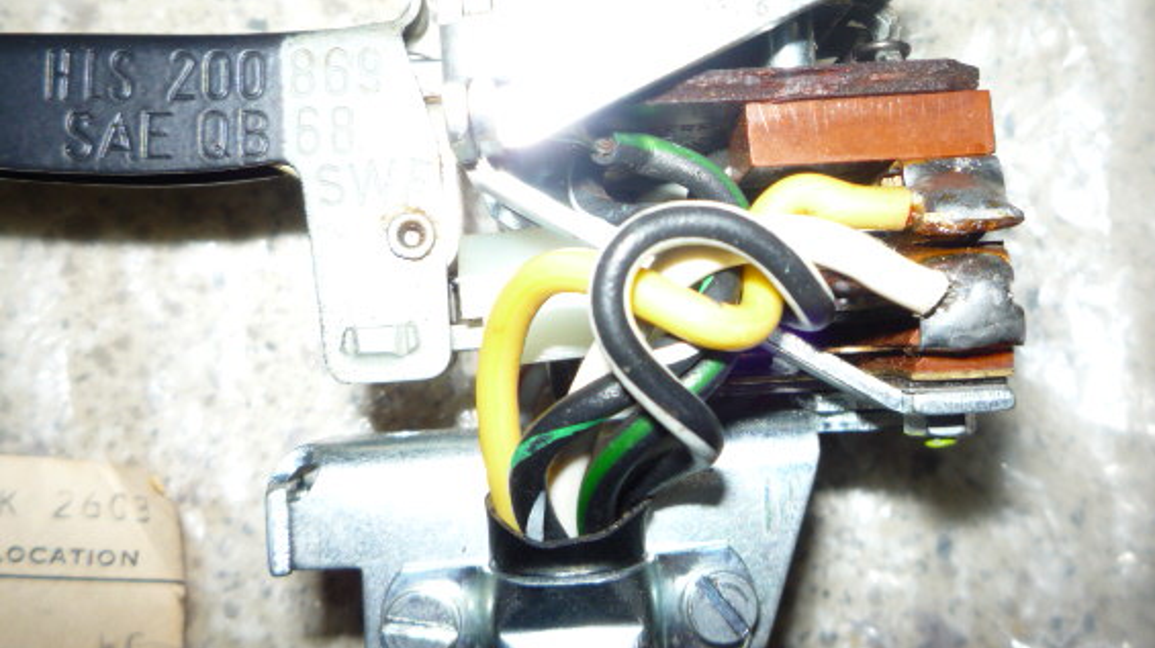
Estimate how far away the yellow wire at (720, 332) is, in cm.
8.4
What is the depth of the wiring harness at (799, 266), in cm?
8.5
